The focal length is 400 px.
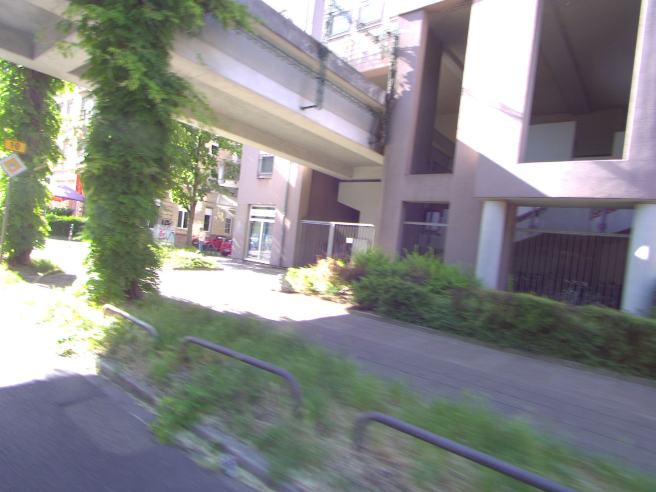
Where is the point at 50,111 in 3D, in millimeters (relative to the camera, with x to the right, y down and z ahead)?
(-7042, -3269, 10151)

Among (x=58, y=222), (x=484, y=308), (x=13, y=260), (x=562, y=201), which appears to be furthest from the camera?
(x=58, y=222)

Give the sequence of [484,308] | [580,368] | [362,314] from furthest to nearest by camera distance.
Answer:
[362,314] → [484,308] → [580,368]

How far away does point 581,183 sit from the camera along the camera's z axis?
28.5 ft

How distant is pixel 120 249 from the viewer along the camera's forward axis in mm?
6050

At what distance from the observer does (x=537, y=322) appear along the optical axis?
241 inches

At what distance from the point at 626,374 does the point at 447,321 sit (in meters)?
2.52

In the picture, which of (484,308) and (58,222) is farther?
(58,222)

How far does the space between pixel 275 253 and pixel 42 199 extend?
9.66 metres

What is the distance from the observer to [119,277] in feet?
20.0

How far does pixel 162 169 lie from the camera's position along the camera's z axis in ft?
21.6

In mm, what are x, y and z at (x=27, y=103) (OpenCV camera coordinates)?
(-7033, -3204, 9374)

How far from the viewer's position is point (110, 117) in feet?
19.4

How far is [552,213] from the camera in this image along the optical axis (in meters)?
11.7

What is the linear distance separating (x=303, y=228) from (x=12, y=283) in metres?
11.2

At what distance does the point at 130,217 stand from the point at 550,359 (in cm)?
663

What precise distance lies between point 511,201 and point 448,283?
3.13m

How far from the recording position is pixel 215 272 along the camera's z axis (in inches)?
523

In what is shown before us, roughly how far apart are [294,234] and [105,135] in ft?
38.7

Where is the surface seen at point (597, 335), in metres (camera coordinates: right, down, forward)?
(4.09, 1.32, 6.24)

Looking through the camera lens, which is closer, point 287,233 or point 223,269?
point 223,269

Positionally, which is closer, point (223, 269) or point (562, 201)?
point (562, 201)

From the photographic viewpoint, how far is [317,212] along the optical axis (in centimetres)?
1928
